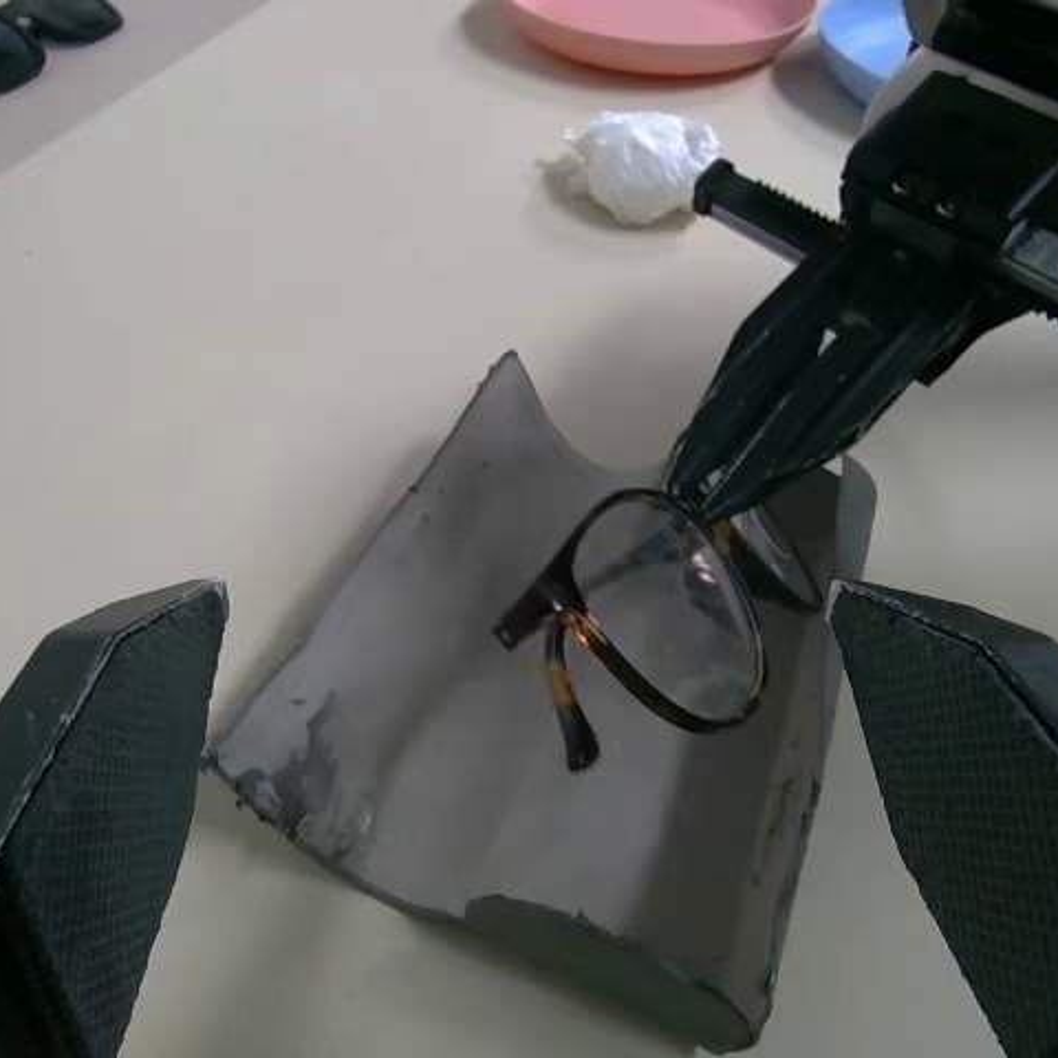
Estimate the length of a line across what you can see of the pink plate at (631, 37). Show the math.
True span ≈ 14.7 cm
Edges: (530, 37), (796, 37)
Span in the image = 796 - 530 = 266 px
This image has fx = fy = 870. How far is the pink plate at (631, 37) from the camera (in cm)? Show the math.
Distance from the camera = focal length * true span / span in the image = 870 * 14.7 / 266 = 48.1 cm
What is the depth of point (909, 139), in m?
0.174
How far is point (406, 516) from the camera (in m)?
0.240
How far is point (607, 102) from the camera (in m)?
0.452
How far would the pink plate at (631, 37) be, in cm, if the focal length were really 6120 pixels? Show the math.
Distance from the camera = focal length * true span / span in the image = 6120 * 14.7 / 266 = 338.2 cm
